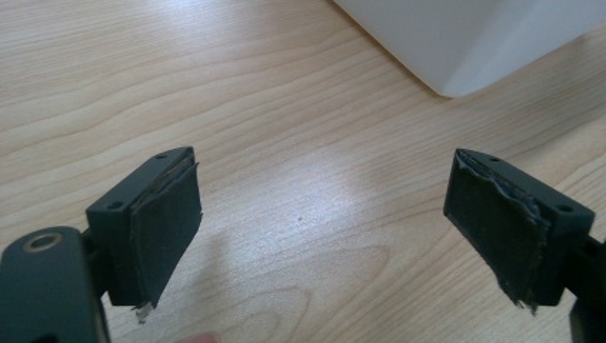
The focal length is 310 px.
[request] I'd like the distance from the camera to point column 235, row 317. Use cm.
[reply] 11.2 cm
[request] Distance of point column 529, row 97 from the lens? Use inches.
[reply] 7.1 in
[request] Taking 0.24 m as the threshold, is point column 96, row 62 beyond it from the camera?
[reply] No
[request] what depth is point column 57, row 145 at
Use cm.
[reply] 13.8 cm
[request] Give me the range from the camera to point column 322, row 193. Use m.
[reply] 0.139 m
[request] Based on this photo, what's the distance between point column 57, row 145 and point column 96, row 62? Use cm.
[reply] 5.2 cm
